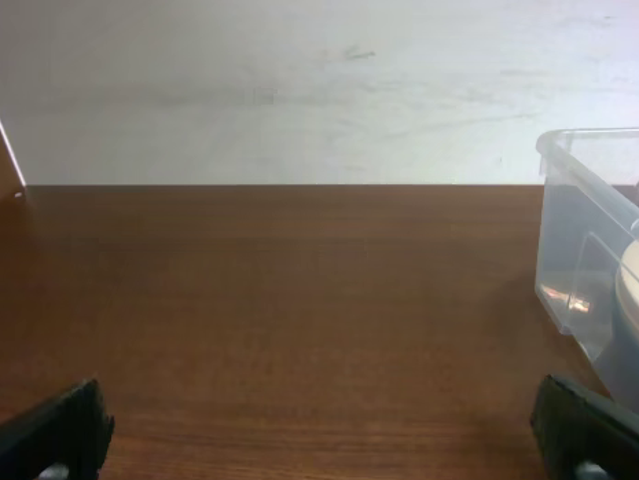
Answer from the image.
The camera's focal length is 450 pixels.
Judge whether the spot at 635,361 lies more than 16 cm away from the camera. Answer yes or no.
yes
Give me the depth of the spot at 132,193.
approx. 64.8 cm
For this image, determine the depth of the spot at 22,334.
approx. 38.4 cm
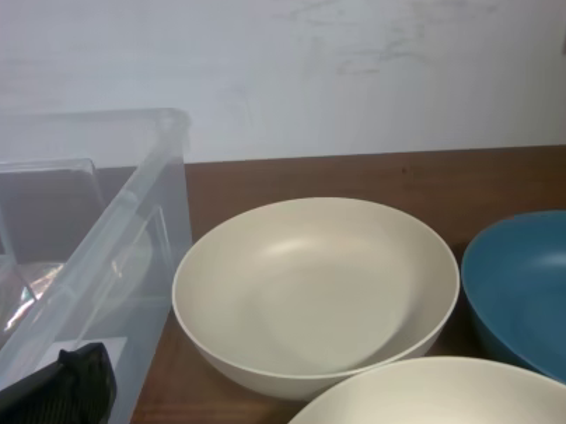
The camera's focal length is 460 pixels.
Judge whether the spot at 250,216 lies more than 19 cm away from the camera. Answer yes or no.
yes
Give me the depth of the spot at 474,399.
approx. 24.8 cm
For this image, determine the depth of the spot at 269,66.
approx. 56.5 cm
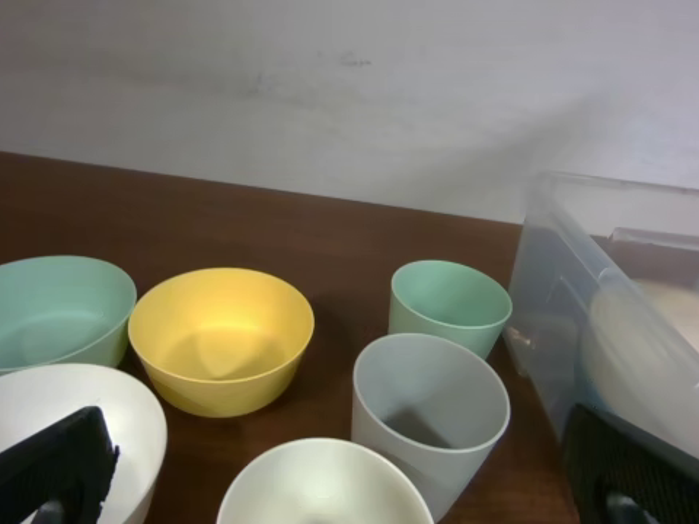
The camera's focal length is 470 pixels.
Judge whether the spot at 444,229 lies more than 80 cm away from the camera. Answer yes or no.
no
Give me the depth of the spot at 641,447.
approx. 7.3 cm
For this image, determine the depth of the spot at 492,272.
approx. 50.4 cm
